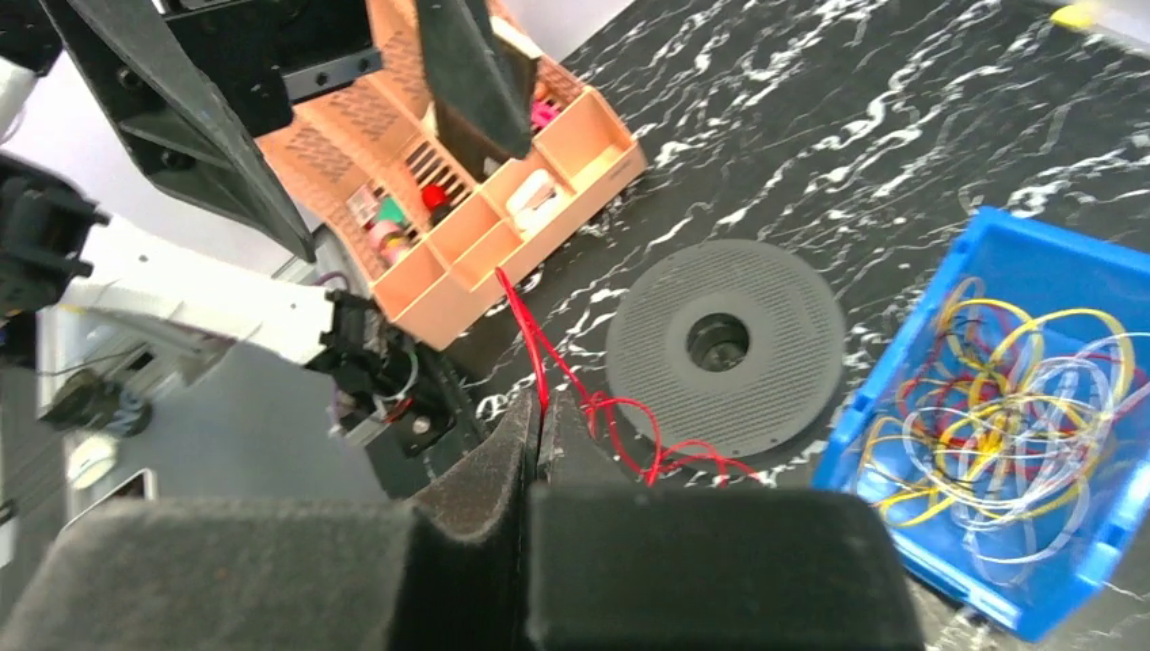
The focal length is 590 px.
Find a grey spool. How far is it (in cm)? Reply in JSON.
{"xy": [724, 335], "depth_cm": 52.8}
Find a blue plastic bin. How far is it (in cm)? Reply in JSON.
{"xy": [1051, 270], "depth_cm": 40.2}
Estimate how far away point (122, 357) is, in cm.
91.9
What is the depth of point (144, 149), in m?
0.200
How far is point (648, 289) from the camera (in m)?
0.543
